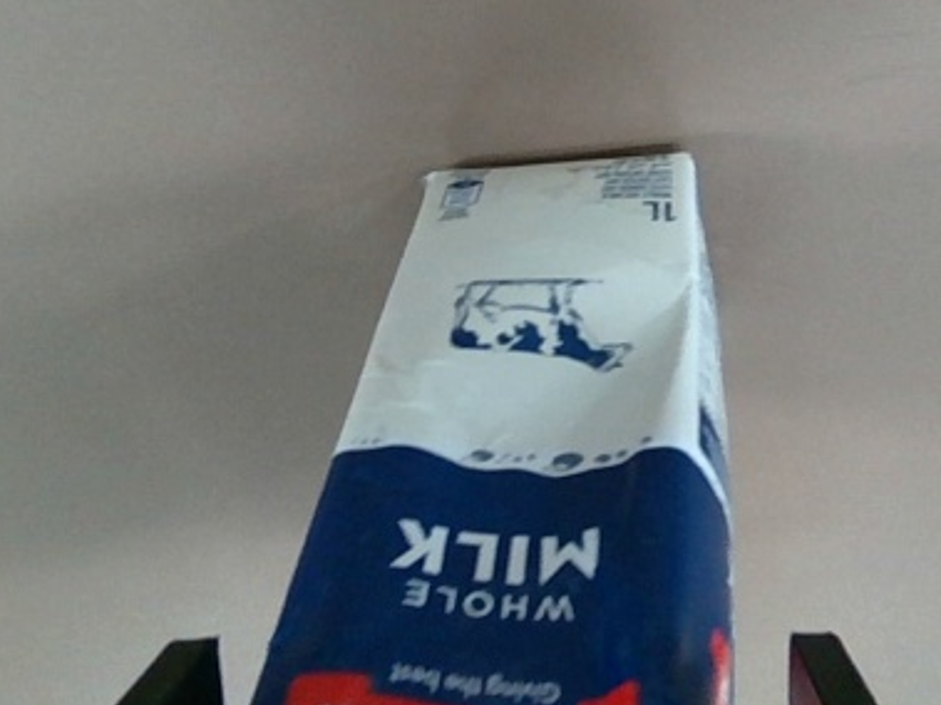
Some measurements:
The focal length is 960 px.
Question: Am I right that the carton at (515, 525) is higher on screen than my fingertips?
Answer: yes

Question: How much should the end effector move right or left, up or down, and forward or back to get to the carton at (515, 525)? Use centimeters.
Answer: 0.2 right, 2.2 up, 0.2 forward

